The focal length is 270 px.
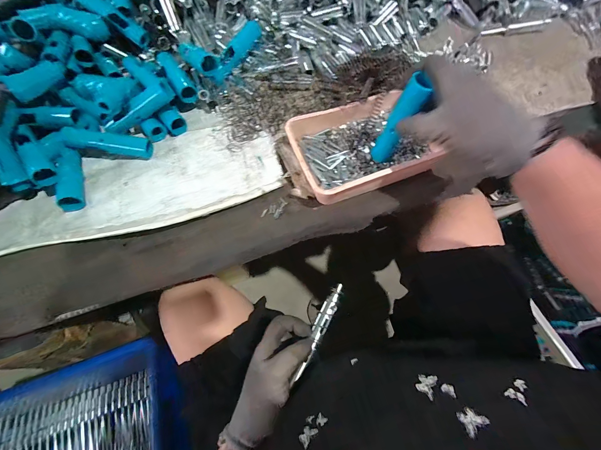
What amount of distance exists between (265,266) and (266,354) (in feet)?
2.00

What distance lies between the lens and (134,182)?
16.01 inches

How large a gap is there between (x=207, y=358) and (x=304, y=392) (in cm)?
14.1

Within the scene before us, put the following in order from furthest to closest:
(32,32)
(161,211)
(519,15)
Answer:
(519,15), (32,32), (161,211)

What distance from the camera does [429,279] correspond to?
0.44m

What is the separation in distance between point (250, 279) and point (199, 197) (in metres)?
0.59

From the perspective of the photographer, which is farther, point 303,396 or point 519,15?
point 519,15

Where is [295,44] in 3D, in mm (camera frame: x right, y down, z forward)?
(-9, -334, 499)

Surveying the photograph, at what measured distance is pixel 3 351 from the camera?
0.38m

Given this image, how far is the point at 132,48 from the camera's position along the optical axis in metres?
0.51

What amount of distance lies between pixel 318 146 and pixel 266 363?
0.30 meters

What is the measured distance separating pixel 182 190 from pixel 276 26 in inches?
13.70

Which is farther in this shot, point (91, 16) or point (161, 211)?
point (91, 16)

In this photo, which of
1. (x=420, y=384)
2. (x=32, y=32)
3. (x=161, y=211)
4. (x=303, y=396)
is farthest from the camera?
(x=32, y=32)

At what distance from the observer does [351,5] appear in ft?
1.84

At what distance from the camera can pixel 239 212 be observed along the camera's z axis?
36.1 cm

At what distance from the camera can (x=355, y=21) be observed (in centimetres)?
56.3

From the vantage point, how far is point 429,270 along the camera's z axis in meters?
0.45

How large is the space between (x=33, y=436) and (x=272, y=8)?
0.92m

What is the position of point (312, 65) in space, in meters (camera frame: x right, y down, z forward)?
(0.021, -0.296, 0.502)

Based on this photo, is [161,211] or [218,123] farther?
[218,123]

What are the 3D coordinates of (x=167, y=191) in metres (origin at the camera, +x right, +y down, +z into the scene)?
(-0.194, -0.048, 0.387)

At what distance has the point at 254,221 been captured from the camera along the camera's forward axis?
1.184ft
